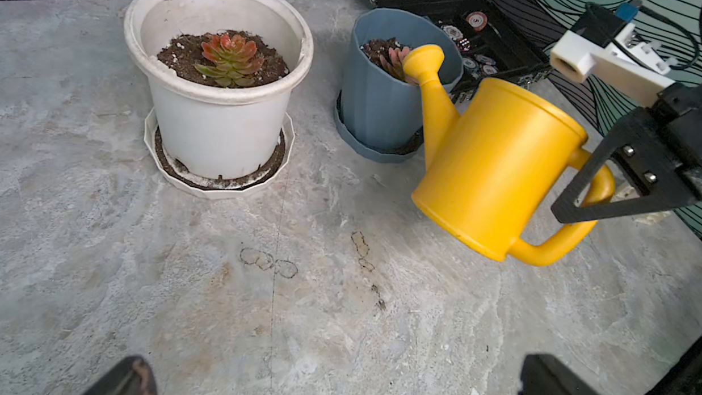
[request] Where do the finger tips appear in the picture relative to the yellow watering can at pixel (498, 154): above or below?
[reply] below
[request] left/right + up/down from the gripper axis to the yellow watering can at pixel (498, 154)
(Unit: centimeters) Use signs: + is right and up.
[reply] [+12.7, -4.6]
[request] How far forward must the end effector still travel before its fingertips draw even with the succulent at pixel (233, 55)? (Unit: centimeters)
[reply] 31.7
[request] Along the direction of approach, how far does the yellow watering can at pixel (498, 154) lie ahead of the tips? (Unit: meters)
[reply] 0.207
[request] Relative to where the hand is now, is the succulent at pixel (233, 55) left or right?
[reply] left
